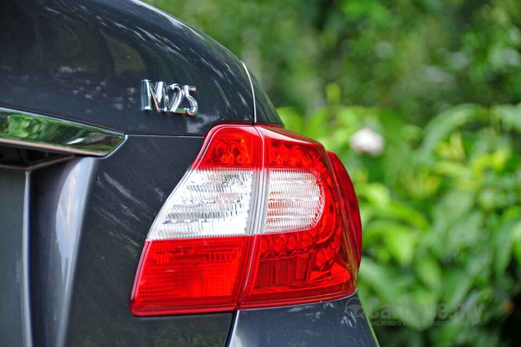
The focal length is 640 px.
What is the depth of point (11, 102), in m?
0.881
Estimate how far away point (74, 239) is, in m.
0.921
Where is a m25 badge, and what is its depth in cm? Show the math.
Location: (164, 99)
Opposite edges: (141, 93), (196, 103)
Apparent size = sqrt((196 - 141)^2 + (103 - 93)^2) = 56 px
Physical size: about 8.5 cm
Depth = focal length * physical size / apparent size = 640 * 8.5 / 56 = 97.1 cm
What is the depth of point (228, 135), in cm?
101.7
